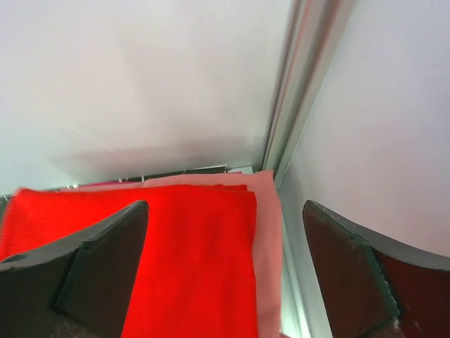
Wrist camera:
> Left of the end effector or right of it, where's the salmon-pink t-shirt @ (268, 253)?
Looks like right.
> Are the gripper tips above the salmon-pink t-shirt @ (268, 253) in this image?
Yes.
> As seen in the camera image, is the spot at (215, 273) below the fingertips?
Yes.
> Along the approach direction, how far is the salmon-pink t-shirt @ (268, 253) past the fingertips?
The salmon-pink t-shirt @ (268, 253): 3.1 centimeters.
